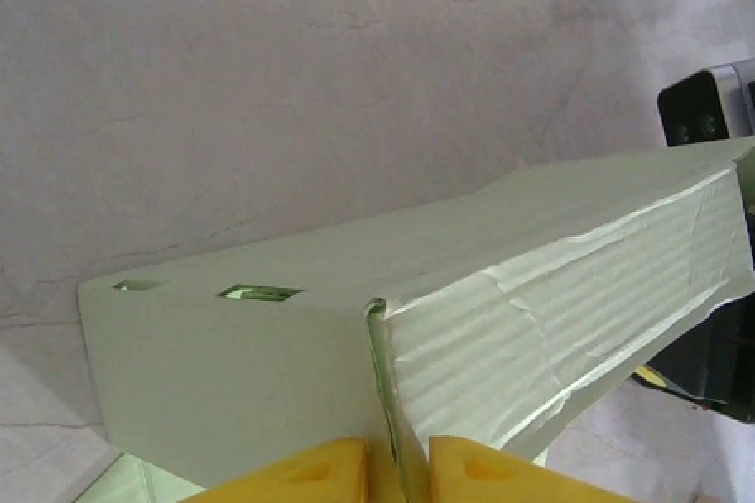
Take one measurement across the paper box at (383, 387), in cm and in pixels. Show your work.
Physical size ≈ 16.2 cm
Edge pixels: (131, 452), (734, 299)
Size in pixels = √((734 − 131)² + (452 − 299)²) = 622 px
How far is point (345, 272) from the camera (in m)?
0.122
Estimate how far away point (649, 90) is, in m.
0.385
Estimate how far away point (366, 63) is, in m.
0.224
